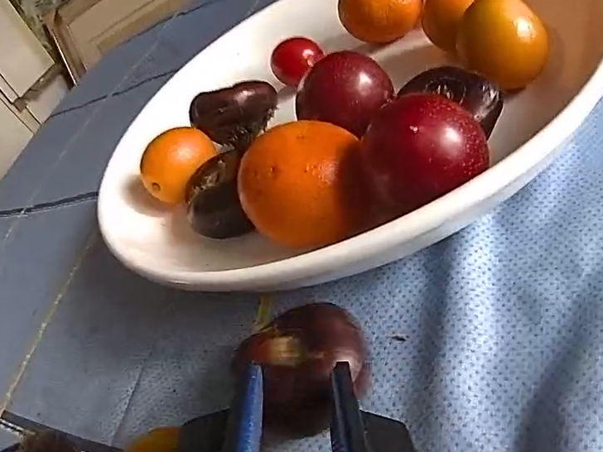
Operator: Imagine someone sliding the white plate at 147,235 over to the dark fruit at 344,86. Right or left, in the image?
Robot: right
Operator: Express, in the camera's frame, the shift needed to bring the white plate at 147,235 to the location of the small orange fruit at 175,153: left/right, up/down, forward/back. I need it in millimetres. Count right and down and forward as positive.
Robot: (+9, -37, +9)
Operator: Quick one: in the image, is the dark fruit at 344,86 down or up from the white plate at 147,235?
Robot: up
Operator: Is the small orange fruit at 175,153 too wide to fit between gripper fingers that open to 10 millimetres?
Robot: Yes
